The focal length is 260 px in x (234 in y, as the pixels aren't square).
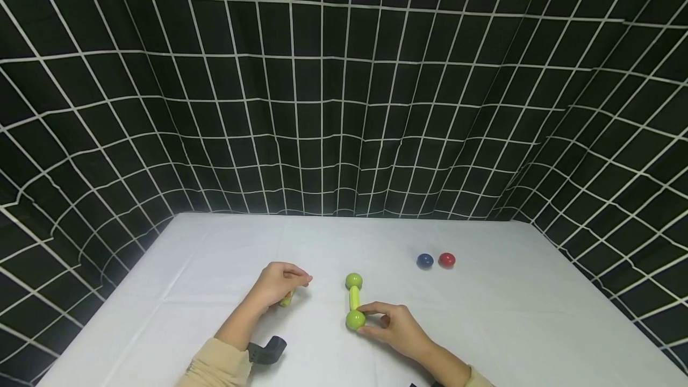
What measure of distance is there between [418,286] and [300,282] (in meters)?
0.250

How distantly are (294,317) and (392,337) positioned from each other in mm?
176

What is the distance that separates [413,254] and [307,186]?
0.317 metres

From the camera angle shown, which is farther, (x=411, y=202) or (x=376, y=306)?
(x=411, y=202)

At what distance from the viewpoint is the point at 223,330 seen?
35.9cm

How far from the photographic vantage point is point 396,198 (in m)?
0.698

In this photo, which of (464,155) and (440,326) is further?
(464,155)

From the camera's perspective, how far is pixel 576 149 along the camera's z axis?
0.614 meters

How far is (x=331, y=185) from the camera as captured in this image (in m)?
0.659

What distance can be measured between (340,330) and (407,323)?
122 millimetres

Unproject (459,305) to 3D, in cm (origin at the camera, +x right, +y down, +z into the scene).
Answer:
(23.7, 24.3, 49.9)

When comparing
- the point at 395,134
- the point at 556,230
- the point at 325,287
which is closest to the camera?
the point at 325,287

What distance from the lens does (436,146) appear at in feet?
1.976

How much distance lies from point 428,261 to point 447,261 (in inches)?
1.71

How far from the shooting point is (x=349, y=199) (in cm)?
69.9

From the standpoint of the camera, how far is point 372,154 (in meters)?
0.593

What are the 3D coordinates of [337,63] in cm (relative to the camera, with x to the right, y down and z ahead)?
(-0.1, -27.1, 47.9)

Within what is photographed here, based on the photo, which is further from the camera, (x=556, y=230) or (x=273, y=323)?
(x=556, y=230)

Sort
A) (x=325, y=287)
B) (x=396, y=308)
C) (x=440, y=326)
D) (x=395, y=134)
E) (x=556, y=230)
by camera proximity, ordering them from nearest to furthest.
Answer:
(x=396, y=308)
(x=440, y=326)
(x=325, y=287)
(x=395, y=134)
(x=556, y=230)

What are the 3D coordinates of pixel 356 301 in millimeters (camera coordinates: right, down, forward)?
(33, 224, 476)

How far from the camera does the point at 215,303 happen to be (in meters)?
0.485

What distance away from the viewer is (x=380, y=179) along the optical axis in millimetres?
650

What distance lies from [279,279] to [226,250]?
0.742 feet
